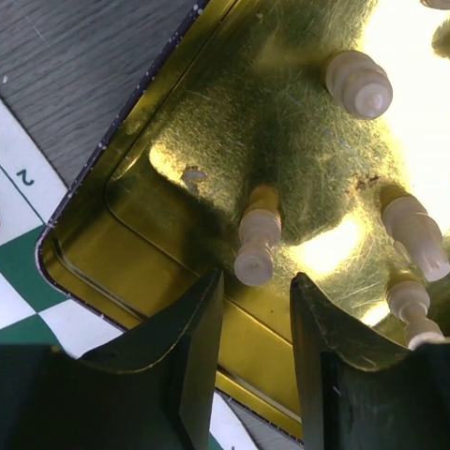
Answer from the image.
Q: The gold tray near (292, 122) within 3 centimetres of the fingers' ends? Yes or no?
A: No
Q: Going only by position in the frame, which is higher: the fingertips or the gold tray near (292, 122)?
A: The gold tray near (292, 122)
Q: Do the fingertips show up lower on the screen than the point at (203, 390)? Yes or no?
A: No
